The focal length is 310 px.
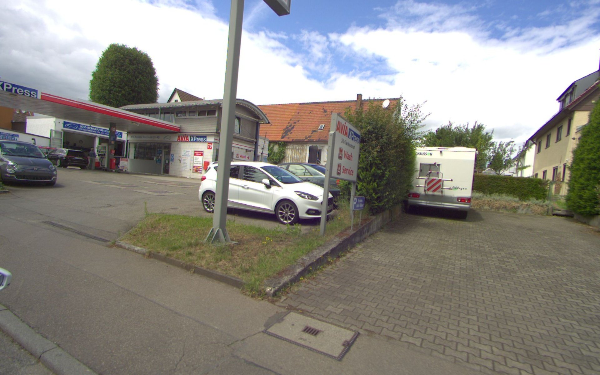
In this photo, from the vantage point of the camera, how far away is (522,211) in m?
15.4

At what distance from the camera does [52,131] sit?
33.7 m

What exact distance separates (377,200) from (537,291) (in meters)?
4.09

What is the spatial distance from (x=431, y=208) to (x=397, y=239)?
5.34 meters

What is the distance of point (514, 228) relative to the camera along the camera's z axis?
35.0 feet

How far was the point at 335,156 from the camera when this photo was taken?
6238 mm

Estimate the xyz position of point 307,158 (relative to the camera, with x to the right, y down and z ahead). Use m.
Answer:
(0.76, -4.59, 39.15)

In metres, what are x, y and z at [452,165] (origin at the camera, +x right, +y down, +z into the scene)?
(5.66, -1.09, 11.52)

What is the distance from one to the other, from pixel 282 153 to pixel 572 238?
111 ft

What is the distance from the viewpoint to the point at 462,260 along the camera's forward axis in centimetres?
633

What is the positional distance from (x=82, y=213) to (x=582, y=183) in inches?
711

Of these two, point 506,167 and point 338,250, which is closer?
point 338,250

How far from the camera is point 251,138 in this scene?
1139 inches

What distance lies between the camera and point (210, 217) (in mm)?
8332

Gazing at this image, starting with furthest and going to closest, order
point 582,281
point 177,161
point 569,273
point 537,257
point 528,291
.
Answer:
1. point 177,161
2. point 537,257
3. point 569,273
4. point 582,281
5. point 528,291

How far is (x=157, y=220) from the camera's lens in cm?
713

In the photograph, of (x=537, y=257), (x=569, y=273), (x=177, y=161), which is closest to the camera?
(x=569, y=273)

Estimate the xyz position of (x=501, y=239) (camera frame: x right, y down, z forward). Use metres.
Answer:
(5.67, 1.20, 8.74)

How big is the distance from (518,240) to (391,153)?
4541mm

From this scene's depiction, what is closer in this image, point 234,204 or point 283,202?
point 283,202

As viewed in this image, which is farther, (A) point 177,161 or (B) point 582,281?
(A) point 177,161

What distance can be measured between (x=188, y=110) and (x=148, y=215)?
70.0ft

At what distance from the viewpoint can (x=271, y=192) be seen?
7.91 meters
